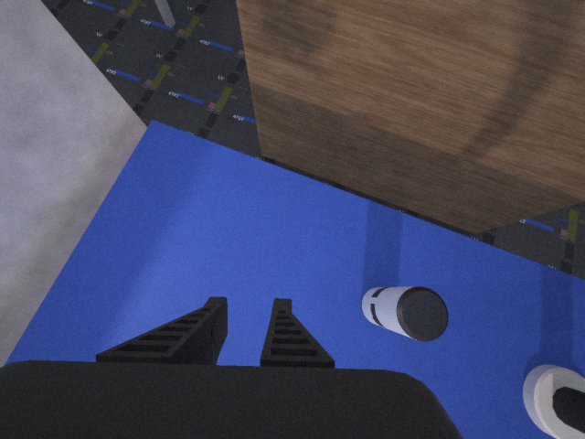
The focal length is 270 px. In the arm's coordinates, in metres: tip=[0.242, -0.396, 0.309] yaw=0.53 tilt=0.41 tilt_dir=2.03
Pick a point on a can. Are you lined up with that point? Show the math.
Can: at (407, 311)
Where the gripper would land: (272, 298)
Error right in the image ≈ 0.141 m
Error up in the image ≈ -0.005 m
Image right, in the arm's axes = (cos(yaw), sin(yaw)) = (cos(0.53), sin(0.53)) = (0.863, 0.506)
Image up, in the arm's axes = (-sin(yaw), cos(yaw)) = (-0.506, 0.863)
Move = error right × image right + error up × image up = 0.141 × (0.863, 0.506) + (-0.005) × (-0.506, 0.863) = (0.124, 0.067) m
Goal = tip + move = (0.242, -0.396) + (0.124, 0.067) = (0.366, -0.329) m
Distance to move = √(0.124² + 0.067²) = 0.141 m
Lined up (within 0.02 m)? 0.141 ≥ 0.02, so no
